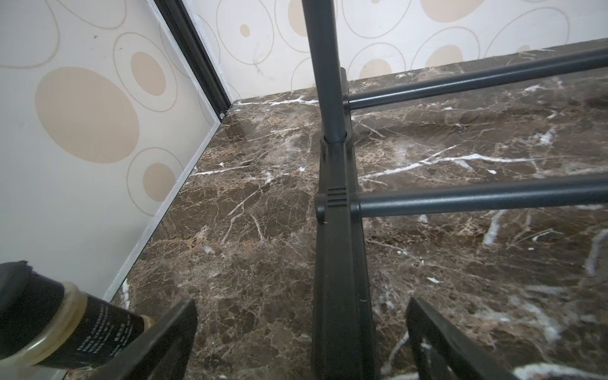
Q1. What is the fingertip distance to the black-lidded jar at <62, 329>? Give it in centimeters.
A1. Approximately 13.8 centimeters.

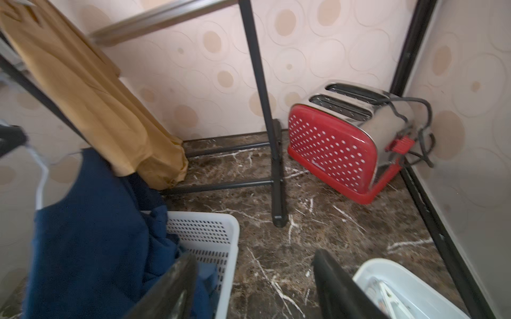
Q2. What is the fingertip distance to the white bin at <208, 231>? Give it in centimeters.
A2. Approximately 37.8 centimeters.

